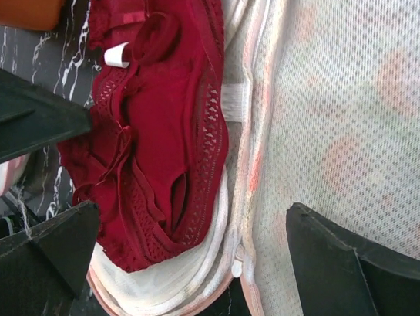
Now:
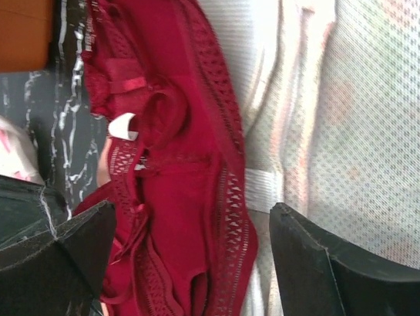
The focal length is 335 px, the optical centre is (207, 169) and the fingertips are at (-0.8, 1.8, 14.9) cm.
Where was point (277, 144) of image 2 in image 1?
[250, 55]
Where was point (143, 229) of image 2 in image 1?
[127, 150]
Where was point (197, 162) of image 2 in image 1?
[180, 68]
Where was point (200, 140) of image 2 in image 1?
[184, 51]
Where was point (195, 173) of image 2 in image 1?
[177, 79]
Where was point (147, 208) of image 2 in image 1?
[132, 130]
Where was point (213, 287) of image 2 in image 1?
[191, 186]
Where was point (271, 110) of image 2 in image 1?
[246, 26]
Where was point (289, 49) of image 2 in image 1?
out of view
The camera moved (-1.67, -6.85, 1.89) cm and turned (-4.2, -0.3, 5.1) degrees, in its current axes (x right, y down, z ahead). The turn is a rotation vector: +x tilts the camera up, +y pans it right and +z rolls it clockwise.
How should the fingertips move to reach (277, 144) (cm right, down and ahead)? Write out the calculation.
Match in image 1: (250, 55)
Lens distortion: small
Without the rotation = (250, 55) rotated by (4.2, 0.3, -5.1) degrees = (241, 23)
Parallax in y = 23 − 144 = -121 px
Pixels from centre = 23 − 169 = -146 px
Depth = (focal length × move down − pixels from centre × move ahead) / parallax = (335 × (-6.85) − (-146) × 1.89) / (-121) = (-2294.75 − (-275.94)) / (-121) = -2018.81 / (-121) = 16.7 cm
Right of the camera = (x − centre x) × depth / focal length = (277 − 207) × 16.7 / 335 = 3.5 cm
Down from the camera = (y − centre y) × depth / focal length = (144 − 169) × 16.7 / 335 = -1.2 cm
From the fingertips = (right, down, depth) − fingertips = (3.5, -1.2, 16.7) − (-0.8, 1.8, 14.9) = (4.3, -3.0, 1.8) cm
Is that point where the fingertips would close? no
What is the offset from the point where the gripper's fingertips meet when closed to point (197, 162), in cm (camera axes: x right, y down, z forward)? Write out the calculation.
Match in image 1: (180, 68)
Lens distortion: small
Without the rotation = (180, 68) rotated by (4.2, 0.3, -5.1) degrees = (171, 43)
Parallax in y = 43 − 162 = -119 px
Pixels from centre = 43 − 169 = -126 px
Depth = (focal length × move down − pixels from centre × move ahead) / parallax = (335 × (-6.85) − (-126) × 1.89) / (-119) = (-2294.75 − (-238.14)) / (-119) = -2056.61 / (-119) = 17.3 cm
Right of the camera = (x − centre x) × depth / focal length = (197 − 207) × 17.3 / 335 = -0.5 cm
Down from the camera = (y − centre y) × depth / focal length = (162 − 169) × 17.3 / 335 = -0.4 cm
From the fingertips = (right, down, depth) − fingertips = (-0.5, -0.4, 17.3) − (-0.8, 1.8, 14.9) = (0.3, -2.2, 2.4) cm
Is that point where the fingertips would close? no
